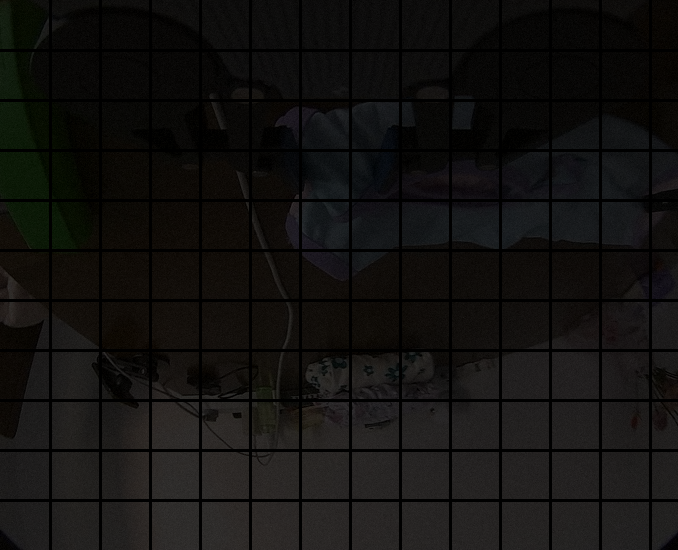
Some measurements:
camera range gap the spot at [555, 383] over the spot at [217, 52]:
625 mm
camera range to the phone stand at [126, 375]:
354 mm
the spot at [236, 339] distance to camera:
355 mm
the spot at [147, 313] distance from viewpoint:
281 mm
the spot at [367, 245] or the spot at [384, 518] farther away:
the spot at [384, 518]
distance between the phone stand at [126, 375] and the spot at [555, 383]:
955 mm
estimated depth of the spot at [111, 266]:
213 mm
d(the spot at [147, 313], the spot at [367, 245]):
244 mm
